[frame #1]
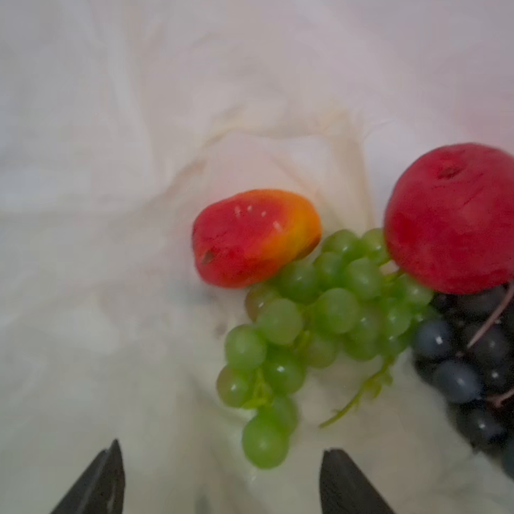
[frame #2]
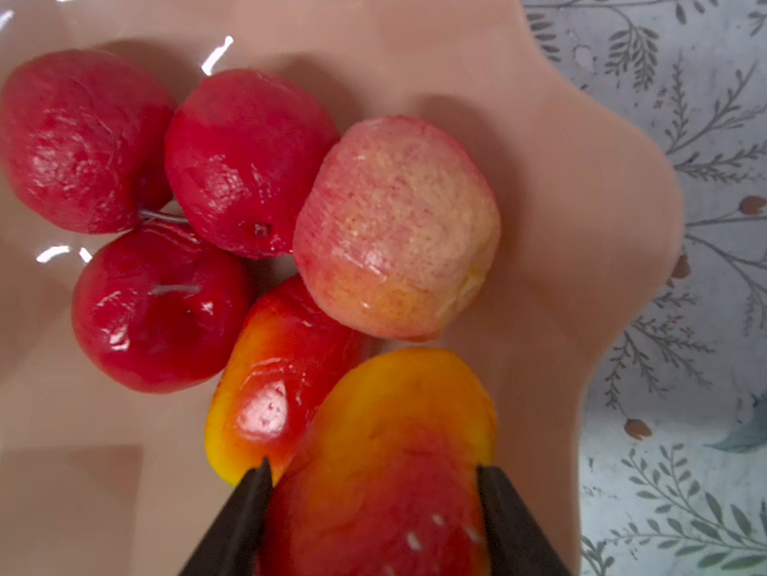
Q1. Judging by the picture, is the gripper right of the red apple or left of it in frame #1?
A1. Left.

